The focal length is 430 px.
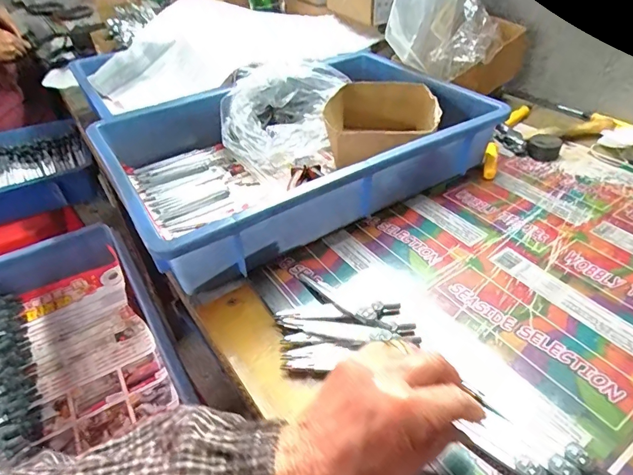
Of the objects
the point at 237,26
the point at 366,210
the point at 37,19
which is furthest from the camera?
the point at 37,19

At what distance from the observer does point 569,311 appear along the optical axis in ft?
1.219

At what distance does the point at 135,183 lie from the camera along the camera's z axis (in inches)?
21.34

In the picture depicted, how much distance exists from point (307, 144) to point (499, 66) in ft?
0.990

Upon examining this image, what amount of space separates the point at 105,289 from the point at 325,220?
400mm

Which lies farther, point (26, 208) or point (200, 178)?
point (26, 208)

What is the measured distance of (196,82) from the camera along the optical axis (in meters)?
0.895

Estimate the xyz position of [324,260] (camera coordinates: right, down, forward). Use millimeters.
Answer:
(8, 24, 438)

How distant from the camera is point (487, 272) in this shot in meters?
0.412

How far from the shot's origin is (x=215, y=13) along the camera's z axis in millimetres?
832

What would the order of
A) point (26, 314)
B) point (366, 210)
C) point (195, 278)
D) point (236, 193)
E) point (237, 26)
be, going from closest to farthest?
point (195, 278)
point (366, 210)
point (236, 193)
point (26, 314)
point (237, 26)

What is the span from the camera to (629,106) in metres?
0.599

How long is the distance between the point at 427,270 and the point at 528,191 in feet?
0.624

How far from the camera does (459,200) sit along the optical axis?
504mm

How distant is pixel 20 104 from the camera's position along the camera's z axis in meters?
1.160

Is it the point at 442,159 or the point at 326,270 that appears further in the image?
the point at 442,159

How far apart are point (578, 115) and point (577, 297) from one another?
39.1 centimetres

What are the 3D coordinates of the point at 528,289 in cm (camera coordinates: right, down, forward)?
(19.4, 4.8, 39.3)

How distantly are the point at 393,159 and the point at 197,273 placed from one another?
219 millimetres

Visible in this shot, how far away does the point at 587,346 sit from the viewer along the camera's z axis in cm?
34.6

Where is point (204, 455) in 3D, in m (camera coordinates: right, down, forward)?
(-0.060, 0.117, 0.230)

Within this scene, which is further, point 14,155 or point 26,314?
point 14,155

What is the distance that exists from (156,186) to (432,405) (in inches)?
17.17
